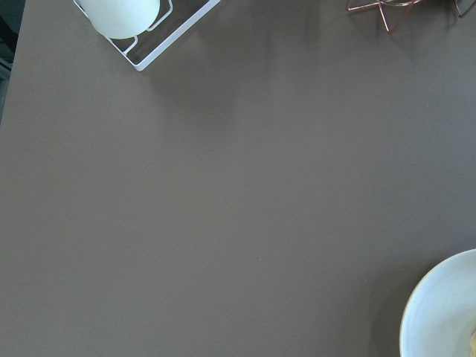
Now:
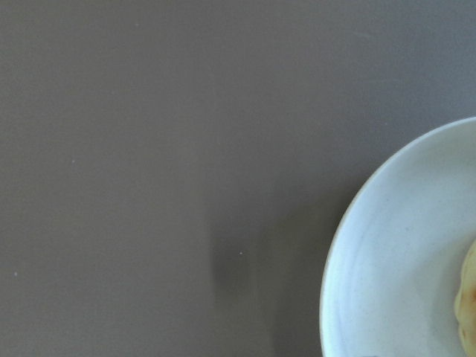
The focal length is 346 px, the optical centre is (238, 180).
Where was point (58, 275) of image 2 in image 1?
[272, 268]
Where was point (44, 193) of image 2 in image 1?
[274, 227]
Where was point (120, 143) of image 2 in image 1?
[315, 211]
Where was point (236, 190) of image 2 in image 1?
[367, 249]
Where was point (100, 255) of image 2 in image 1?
[294, 264]
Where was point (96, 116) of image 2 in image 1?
[305, 196]
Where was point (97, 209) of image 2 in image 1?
[297, 241]
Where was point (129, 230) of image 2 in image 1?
[310, 255]
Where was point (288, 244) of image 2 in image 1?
[389, 284]
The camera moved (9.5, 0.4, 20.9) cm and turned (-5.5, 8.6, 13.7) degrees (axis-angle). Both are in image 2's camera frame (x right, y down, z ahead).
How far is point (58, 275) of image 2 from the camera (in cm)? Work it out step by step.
Same point in image 1: (272, 268)
Lens distortion: small
With the camera's turn undone = (272, 268) rotated by (5.5, -8.6, -13.7) degrees = (236, 229)
Shift in x = 236 - 58 = 178 px
Pixels from centre = 236 - 238 = -2 px
Depth = (focal length * move right - pixels from centre * move ahead) / shift = (346 * 9.5 - (-2) * 20.9) / 178 = (3287 - (-41.8)) / 178 = 3328.8 / 178 = 18.7 cm
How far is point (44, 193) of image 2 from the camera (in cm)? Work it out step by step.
Same point in image 1: (274, 227)
Lens distortion: small
With the camera's turn undone = (274, 227) rotated by (5.5, -8.6, -13.7) degrees = (228, 190)
Shift in x = 228 - 44 = 184 px
Pixels from centre = 228 - 238 = -10 px
Depth = (focal length * move right - pixels from centre * move ahead) / shift = (346 * 9.5 - (-10) * 20.9) / 184 = (3287 - (-209)) / 184 = 3496 / 184 = 19.0 cm
